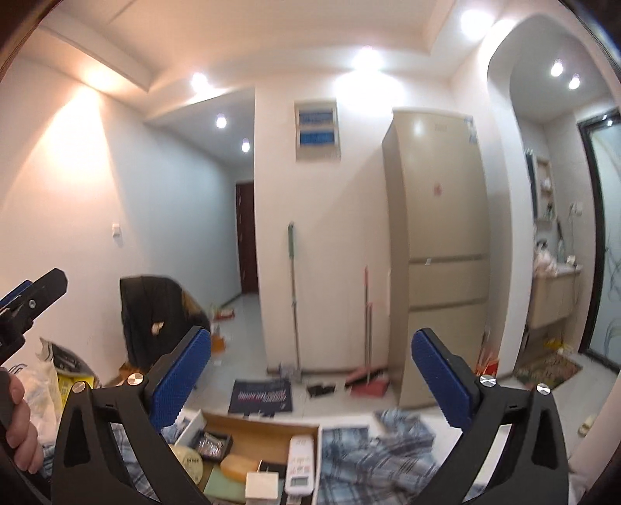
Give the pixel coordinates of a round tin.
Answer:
[189,463]

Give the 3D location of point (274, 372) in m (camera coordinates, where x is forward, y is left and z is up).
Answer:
(1.761, 0.286, -0.908)

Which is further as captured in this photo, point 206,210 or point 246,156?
point 246,156

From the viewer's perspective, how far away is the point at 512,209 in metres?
1.06

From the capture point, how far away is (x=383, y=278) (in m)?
1.60

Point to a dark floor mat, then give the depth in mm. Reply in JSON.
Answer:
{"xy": [261, 396], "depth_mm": 1452}

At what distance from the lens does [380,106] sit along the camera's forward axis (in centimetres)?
149.1

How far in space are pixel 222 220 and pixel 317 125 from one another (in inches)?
108.56

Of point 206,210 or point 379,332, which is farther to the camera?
point 206,210

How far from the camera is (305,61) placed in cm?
137.5

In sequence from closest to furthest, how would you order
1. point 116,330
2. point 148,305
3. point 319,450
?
point 319,450 → point 148,305 → point 116,330

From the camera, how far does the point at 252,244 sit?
171.51 inches

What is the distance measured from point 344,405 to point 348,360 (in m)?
0.40

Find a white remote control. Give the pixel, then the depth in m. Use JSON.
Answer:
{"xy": [300, 463], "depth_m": 0.267}

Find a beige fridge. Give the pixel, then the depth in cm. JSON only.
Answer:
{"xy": [439, 241], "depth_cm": 107.9}

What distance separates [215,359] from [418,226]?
2016 millimetres

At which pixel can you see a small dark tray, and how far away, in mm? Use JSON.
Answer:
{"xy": [213, 443], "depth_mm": 304}

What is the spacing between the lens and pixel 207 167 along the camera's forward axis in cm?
326.0

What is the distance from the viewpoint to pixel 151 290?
126.1cm

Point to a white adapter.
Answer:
(261, 484)

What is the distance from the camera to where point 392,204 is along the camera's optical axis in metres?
1.40

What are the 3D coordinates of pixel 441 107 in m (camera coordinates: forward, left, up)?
(1.436, -1.077, 1.242)

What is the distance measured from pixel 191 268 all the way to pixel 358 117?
2580 mm
